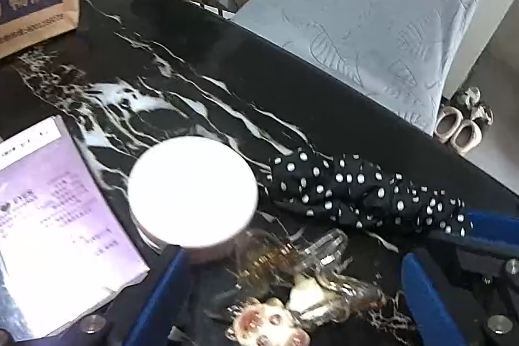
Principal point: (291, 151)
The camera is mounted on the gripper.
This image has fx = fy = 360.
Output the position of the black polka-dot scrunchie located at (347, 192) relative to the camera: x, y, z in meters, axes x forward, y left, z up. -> 0.151, -0.023, -0.015
